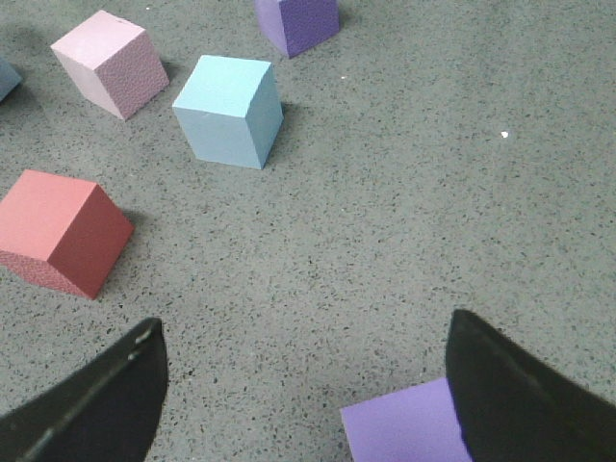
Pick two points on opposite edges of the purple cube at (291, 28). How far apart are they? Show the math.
Physical size: about 7.7 cm
Endpoints: (261, 28), (339, 28)
Size in pixels = 339 - 261 = 78 px
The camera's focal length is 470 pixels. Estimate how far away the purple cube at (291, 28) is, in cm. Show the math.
Depth = focal length * physical size / size in pixels = 470 * 7.7 / 78 = 46.4 cm
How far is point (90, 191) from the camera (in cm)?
32.0
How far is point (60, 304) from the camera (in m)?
0.344
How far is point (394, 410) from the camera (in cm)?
22.3
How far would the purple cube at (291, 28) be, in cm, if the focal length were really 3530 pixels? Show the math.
Depth = focal length * physical size / size in pixels = 3530 * 7.7 / 78 = 348.5 cm
